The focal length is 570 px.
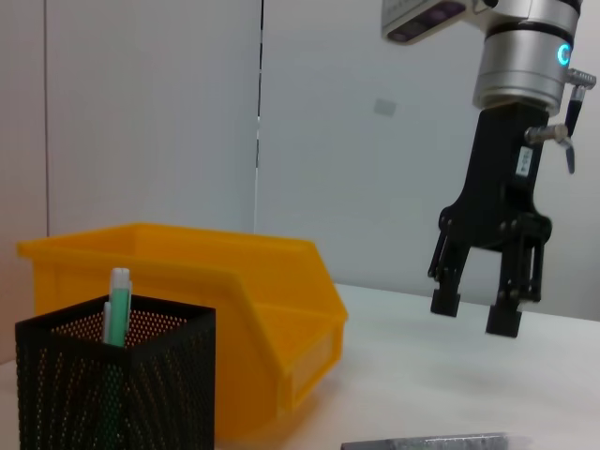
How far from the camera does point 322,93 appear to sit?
2.706 feet

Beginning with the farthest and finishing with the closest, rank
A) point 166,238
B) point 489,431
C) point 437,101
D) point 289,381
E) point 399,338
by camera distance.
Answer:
point 437,101
point 399,338
point 166,238
point 489,431
point 289,381

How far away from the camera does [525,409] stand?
452 millimetres

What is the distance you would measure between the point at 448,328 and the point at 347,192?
26.1 centimetres

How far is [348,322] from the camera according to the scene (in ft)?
2.145

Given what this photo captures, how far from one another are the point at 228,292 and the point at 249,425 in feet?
0.293

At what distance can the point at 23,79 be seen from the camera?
1.629 feet

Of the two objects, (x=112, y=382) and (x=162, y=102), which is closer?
(x=112, y=382)

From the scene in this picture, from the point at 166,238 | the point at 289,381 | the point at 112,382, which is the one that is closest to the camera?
the point at 112,382

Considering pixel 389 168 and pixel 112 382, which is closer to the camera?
pixel 112 382

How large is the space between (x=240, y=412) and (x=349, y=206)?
492 mm

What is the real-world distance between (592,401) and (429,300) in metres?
0.303

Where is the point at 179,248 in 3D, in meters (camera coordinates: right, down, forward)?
(-0.103, 0.020, 0.516)

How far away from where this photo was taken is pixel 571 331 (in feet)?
2.157

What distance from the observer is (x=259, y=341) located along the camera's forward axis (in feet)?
1.170

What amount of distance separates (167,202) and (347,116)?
0.960 feet

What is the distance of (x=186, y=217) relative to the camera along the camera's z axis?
28.47 inches

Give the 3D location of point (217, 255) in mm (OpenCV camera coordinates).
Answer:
(-67, 25, 503)

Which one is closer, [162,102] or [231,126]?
[162,102]

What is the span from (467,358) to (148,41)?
0.473 m

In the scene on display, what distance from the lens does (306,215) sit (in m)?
0.852

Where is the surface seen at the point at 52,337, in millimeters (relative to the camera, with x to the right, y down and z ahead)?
(-111, 51, 265)

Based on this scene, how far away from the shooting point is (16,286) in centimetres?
50.9
